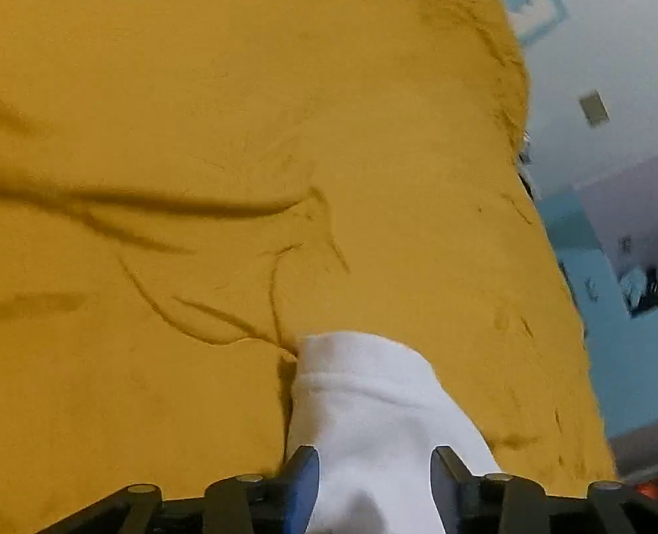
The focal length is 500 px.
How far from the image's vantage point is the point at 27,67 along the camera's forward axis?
0.149 m

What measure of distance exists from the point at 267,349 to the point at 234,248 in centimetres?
4.4

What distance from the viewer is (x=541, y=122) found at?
5.940ft

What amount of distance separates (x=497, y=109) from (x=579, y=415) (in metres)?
0.926

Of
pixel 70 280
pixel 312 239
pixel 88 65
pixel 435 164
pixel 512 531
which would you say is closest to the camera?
pixel 512 531

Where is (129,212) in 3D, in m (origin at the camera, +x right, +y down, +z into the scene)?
(-0.069, -0.021, 0.164)

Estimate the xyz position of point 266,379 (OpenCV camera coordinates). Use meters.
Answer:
(-0.023, 0.040, 0.178)

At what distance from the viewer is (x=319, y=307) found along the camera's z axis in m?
0.224

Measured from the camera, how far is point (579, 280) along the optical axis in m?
1.720

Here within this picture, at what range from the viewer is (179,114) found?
0.208 m

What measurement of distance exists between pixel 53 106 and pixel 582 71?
1.925 meters

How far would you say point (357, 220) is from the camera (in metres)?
0.297

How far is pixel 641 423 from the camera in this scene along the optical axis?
132.4 centimetres

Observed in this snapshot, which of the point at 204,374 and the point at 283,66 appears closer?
the point at 204,374

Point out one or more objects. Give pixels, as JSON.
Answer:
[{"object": "shirt", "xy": [370, 421]}]

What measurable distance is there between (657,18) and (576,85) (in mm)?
444

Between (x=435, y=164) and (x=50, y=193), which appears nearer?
(x=50, y=193)

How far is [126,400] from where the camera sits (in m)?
0.129
